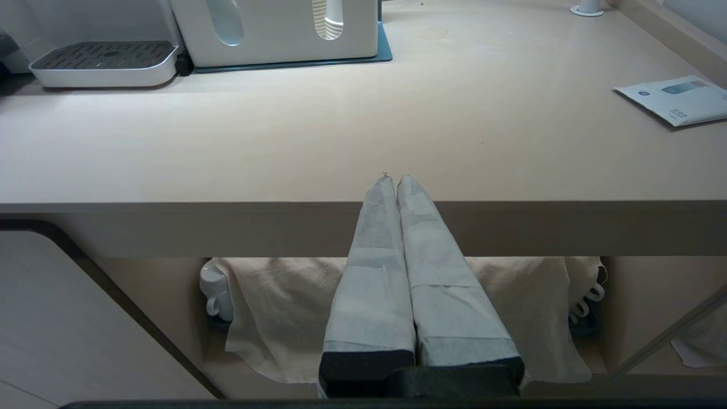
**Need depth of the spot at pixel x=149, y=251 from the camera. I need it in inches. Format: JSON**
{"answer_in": 16.9}

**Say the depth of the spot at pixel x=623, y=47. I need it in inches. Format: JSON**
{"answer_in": 22.4}

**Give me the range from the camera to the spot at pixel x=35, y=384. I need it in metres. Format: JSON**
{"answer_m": 0.747}

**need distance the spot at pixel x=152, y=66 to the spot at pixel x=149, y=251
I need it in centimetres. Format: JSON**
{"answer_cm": 25.6}

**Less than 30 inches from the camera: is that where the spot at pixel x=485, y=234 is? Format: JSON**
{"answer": true}

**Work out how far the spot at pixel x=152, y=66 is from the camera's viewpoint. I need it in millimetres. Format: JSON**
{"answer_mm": 499}

